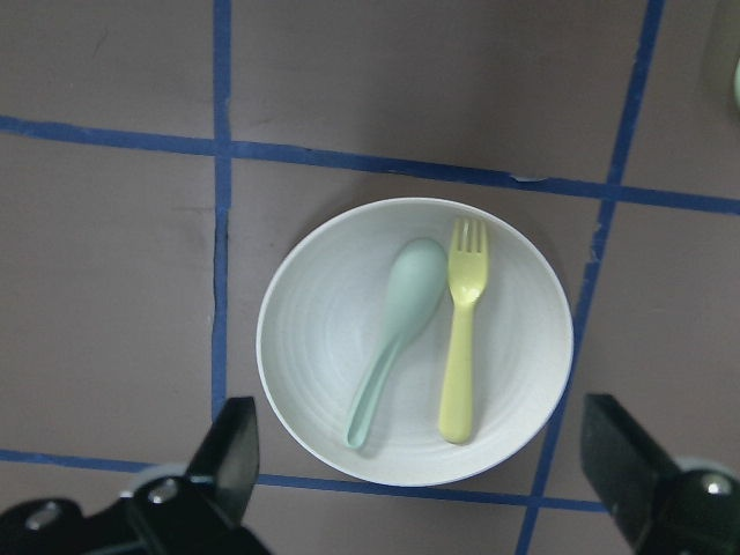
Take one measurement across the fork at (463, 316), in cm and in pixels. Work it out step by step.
Real size ≈ 15.4 cm
Edge pixels: (454, 442), (471, 218)
Size in the image = √((471 - 454)² + (442 - 218)²) = 225 px
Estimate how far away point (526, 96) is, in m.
0.314
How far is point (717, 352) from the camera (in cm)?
37.2
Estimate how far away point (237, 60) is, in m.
0.304
